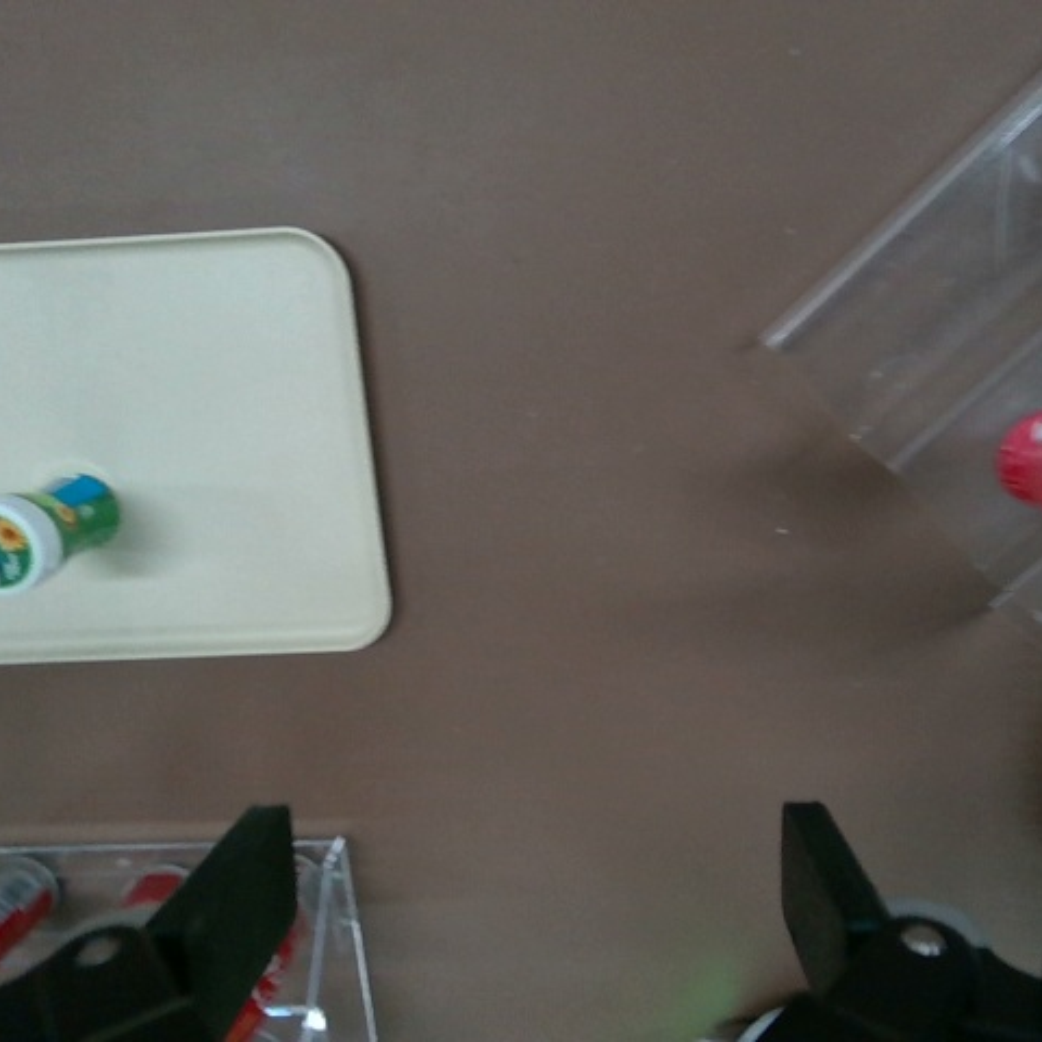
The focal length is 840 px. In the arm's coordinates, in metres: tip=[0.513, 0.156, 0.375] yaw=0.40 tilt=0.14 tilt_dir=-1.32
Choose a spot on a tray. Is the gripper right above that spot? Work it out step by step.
Tray: at (218, 391)
Where the gripper would land: (593, 444)
Gap right in the picture ≈ -0.231 m
Gap up in the picture ≈ 0.038 m
Picture right, in the arm's axes = (cos(yaw), sin(yaw)) = (cos(0.40), sin(0.40)) = (0.921, 0.389)
Picture up, in the arm's axes = (-sin(yaw), cos(yaw)) = (-0.389, 0.921)
Move = gap right · picture right + gap up · picture up = -0.231 · (0.921, 0.389) + 0.038 · (-0.389, 0.921) = (-0.228, -0.055) m
New position = tip + move = (0.513, 0.156) + (-0.228, -0.055) = (0.285, 0.101) m
Length of the move = √((-0.228)² + (-0.055)²) = 0.235 m
Lined up (within 0.02 m)? 0.235 ≥ 0.02, so no
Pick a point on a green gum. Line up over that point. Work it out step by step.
Green gum: at (22, 532)
Where the gripper would land: (593, 444)
Gap right in the picture ≈ -0.315 m
Gap up in the picture ≈ -0.028 m
Picture right, in the arm's axes = (cos(yaw), sin(yaw)) = (cos(0.40), sin(0.40)) = (0.921, 0.389)
Picture up, in the arm's axes = (-sin(yaw), cos(yaw)) = (-0.389, 0.921)
Move = gap right · picture right + gap up · picture up = -0.315 · (0.921, 0.389) + (-0.028) · (-0.389, 0.921) = (-0.279, -0.148) m
New position = tip + move = (0.513, 0.156) + (-0.279, -0.148) = (0.234, 0.008) m
Length of the move = √((-0.279)² + (-0.148)²) = 0.316 m
Already lined up (within 0.02 m)? 0.316 ≥ 0.02, so no
